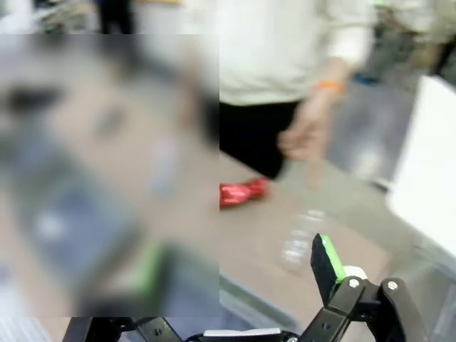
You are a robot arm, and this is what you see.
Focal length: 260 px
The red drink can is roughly 4.4 centimetres across.
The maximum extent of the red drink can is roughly 10.4 centimetres.
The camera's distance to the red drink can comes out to 55.0 centimetres.
